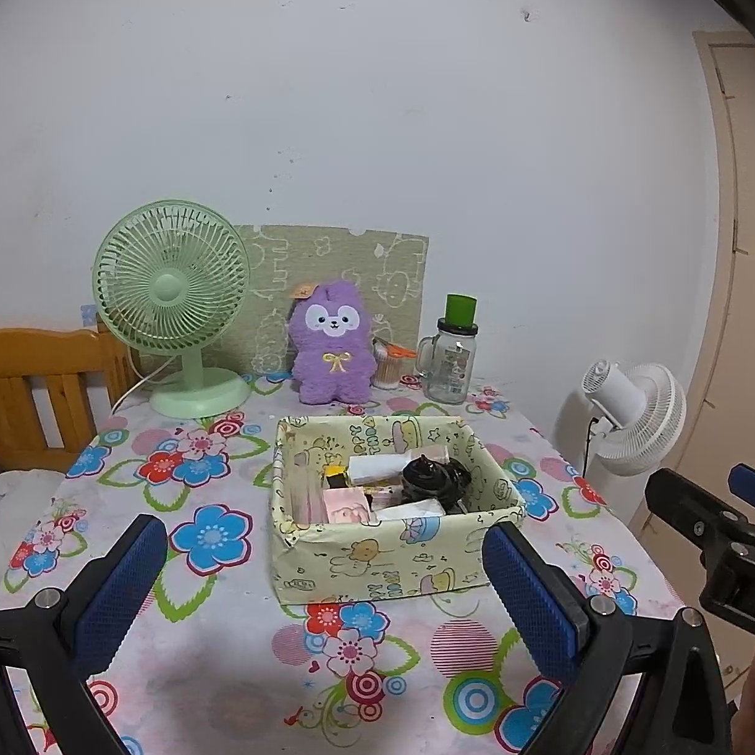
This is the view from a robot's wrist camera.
- the green desk fan at 172,269 distance from the purple plush bunny at 330,324: 282 mm
- the yellow cartoon-print box at 409,556 distance from the green lid at 461,307: 456 mm
- the purple plush bunny at 330,324 real width: 123 mm
- nearest pick (the yellow cartoon-print box at 409,556, the green desk fan at 172,269): the yellow cartoon-print box
- the green lid at 461,307 depth estimate: 584 mm
